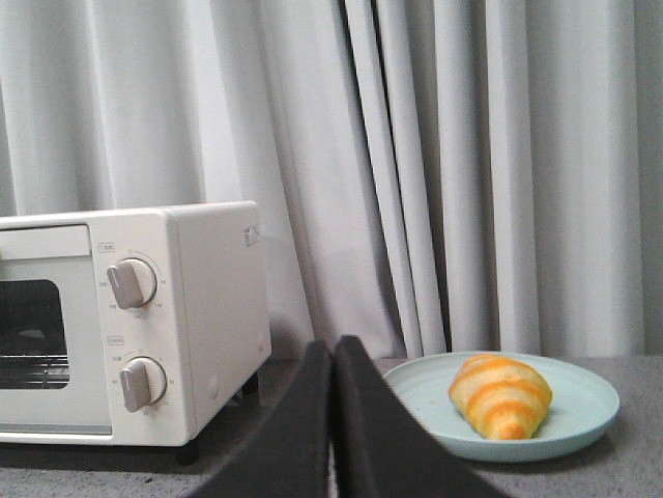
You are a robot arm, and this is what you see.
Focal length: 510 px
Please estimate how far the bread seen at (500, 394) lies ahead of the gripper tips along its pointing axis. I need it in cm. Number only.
24
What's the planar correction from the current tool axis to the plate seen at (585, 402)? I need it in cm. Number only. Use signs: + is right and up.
(22, -22)
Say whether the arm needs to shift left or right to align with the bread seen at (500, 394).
right
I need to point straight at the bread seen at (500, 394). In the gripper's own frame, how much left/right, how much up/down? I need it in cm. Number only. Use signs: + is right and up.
(14, -19)
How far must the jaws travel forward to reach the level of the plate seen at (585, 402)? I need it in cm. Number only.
27
